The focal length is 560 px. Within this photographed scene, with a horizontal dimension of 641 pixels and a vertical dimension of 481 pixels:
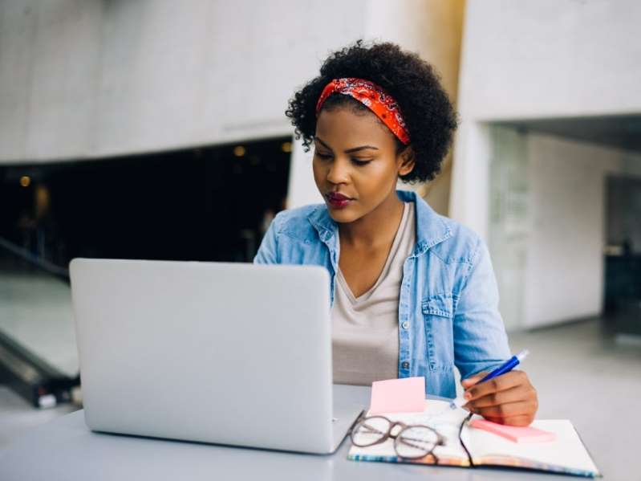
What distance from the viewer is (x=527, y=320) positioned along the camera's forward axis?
7352mm

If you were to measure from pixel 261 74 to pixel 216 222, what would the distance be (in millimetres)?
6027

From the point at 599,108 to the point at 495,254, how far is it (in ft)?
6.72

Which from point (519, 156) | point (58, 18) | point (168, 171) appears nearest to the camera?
point (519, 156)

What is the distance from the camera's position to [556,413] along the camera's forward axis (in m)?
4.03

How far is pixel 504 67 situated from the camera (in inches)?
227

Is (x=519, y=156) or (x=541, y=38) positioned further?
(x=519, y=156)

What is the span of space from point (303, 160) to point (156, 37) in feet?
11.0

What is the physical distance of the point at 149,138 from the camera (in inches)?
313

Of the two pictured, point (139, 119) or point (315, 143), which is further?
point (139, 119)

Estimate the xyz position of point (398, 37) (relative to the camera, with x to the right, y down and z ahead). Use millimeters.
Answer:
(833, -2174, 6035)

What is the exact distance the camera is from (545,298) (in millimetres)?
7758

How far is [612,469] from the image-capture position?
10.0 ft

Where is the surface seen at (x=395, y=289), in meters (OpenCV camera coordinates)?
(0.20, 0.13, 1.51)

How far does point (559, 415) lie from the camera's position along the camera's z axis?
400cm

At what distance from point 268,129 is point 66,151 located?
480 centimetres

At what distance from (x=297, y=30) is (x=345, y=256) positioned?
5085mm

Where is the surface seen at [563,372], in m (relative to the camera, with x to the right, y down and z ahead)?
(2.29, 1.24, 5.32)

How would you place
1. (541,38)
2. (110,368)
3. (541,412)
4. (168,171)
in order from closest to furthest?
1. (110,368)
2. (541,412)
3. (541,38)
4. (168,171)

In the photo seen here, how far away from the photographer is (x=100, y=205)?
47.3 ft

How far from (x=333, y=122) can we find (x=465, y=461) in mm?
884

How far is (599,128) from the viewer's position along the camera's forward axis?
23.6ft
